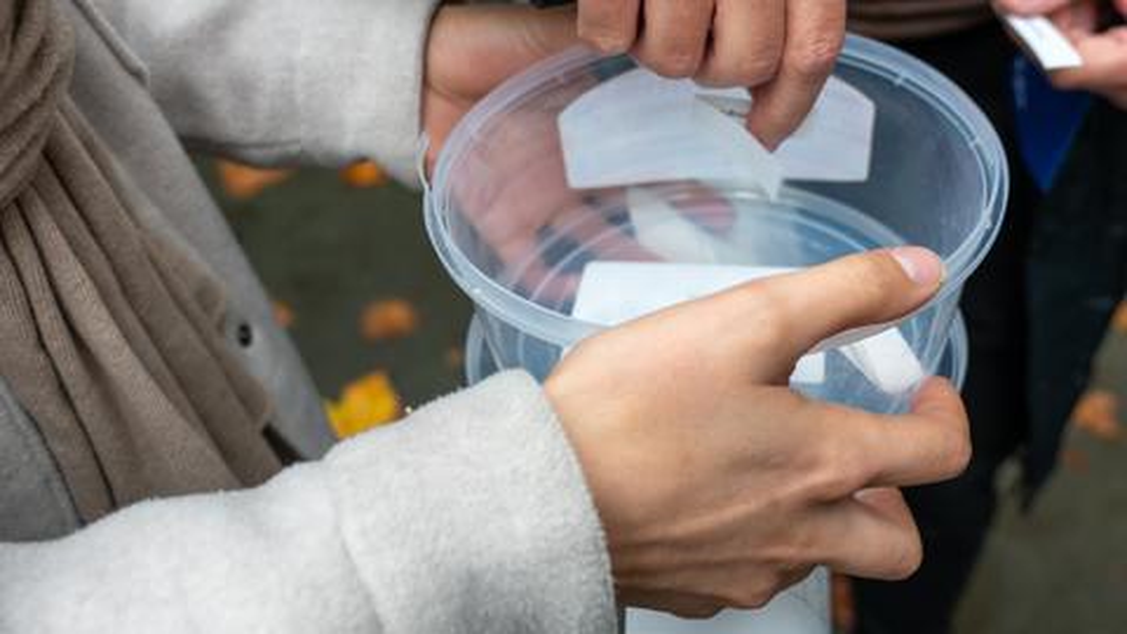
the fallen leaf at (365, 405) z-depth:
139.4 cm
